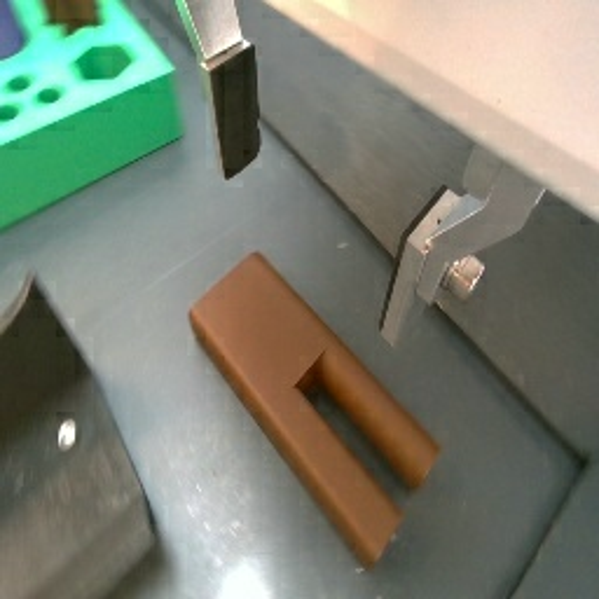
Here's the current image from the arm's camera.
Q1. Please report the distance between the lens and the spot at pixel 534,87. Report lengths in millimetres.
A1. 59 mm

Q2. I need to know: is the spot at pixel 501,338 nearer the camera than the spot at pixel 387,256 is?
A2. yes

Q3. Not the pixel distance, the real one: how far is the spot at pixel 387,256 from the spot at pixel 136,455? Report lengths in millimetres.
A3. 203 mm

Q4. distance camera the spot at pixel 136,455
Report lengths in millimetres.
A4. 211 mm

Q5. quick q: the spot at pixel 141,511 under 80 mm from the cam?
A5. no

Q6. Report the depth value at the spot at pixel 214,455. Report lengths in millimetres.
A6. 213 mm

Q7. Quick check: how far is the spot at pixel 141,511 from the spot at pixel 501,338? Report lengths in millimetres.
A7. 224 mm

Q8. Find the depth of the spot at pixel 492,380. Report lengths in millimetres.
A8. 240 mm

